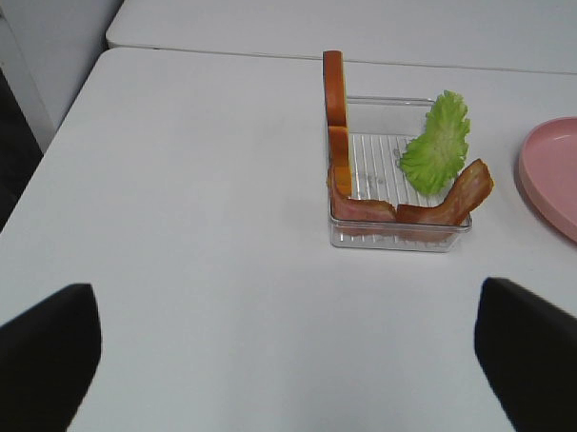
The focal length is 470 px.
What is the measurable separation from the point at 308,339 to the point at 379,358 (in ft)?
0.203

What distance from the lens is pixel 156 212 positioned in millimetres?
490

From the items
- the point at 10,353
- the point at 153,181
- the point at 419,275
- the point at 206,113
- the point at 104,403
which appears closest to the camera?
the point at 10,353

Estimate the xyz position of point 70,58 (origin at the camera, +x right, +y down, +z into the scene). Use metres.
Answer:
(-0.276, -0.200, 0.592)

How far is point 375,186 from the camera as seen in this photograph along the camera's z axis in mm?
530

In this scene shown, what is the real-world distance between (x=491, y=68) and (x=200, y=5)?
1.536ft

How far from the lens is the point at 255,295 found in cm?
43.6

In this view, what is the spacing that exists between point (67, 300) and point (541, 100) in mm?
688

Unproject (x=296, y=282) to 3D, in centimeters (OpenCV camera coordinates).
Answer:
(0.8, 6.2, 44.8)

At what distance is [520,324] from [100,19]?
72.1 cm

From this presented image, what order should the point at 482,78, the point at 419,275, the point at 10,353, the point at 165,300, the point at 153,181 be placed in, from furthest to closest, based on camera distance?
the point at 482,78 > the point at 153,181 > the point at 419,275 > the point at 165,300 > the point at 10,353

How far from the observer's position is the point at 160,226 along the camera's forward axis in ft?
1.573

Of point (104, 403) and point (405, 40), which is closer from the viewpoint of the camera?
point (104, 403)

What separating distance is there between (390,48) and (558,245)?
1.244ft

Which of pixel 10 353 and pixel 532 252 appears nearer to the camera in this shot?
pixel 10 353

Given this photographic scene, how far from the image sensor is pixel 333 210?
0.455m

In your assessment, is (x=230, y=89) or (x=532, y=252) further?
(x=230, y=89)

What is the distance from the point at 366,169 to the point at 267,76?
0.213 metres

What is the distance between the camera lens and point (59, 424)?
104mm

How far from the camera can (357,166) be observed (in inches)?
21.57

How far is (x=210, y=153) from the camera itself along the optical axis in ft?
1.802

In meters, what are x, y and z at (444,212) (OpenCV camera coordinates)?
(0.159, -0.004, 0.484)

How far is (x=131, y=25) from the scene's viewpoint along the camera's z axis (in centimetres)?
71.3
